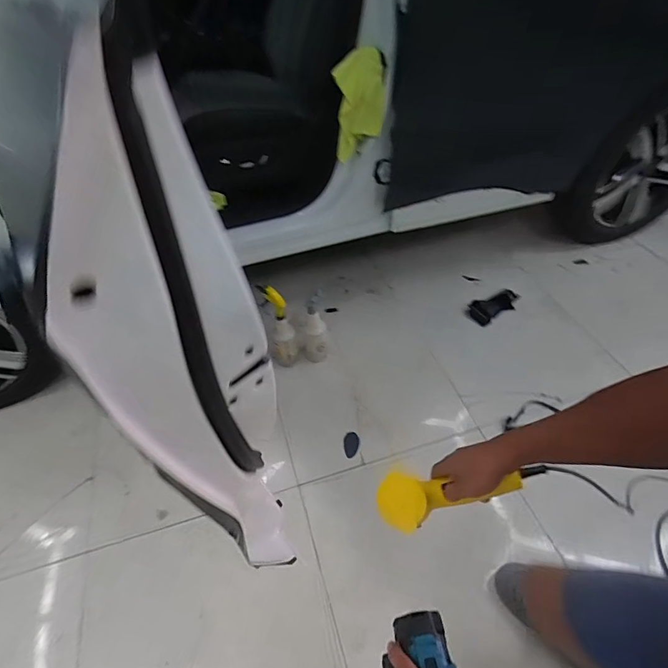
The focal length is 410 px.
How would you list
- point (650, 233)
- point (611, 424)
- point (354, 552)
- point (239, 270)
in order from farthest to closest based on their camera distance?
point (650, 233) > point (354, 552) > point (611, 424) > point (239, 270)

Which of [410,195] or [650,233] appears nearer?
[410,195]

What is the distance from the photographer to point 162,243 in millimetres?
249

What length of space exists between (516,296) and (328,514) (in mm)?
1138

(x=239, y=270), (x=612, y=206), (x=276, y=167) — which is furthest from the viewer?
(x=612, y=206)

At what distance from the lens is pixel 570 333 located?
161.5cm

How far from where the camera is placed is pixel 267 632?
1.027 m

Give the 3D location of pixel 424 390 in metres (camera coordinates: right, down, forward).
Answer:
(0.316, 0.199, 1.442)

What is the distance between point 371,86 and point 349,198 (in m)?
0.341

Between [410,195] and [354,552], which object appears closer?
[354,552]

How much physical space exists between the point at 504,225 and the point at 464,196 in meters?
0.339

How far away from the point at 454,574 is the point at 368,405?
0.542 m

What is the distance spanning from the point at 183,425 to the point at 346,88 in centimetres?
115.0

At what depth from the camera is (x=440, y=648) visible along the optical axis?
0.462m

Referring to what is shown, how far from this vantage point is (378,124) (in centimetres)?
121.1

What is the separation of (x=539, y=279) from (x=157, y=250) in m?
1.813

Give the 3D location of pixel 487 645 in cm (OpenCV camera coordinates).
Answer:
(36.8, 74.6, 99.4)

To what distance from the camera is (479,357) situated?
153.8cm

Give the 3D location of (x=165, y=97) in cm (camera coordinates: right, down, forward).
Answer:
(-10.0, -14.1, 23.7)

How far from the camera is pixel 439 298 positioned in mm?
1844

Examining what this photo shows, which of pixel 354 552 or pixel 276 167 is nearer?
pixel 354 552

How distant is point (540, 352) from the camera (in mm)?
1547

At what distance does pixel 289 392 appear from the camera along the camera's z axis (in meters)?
1.409
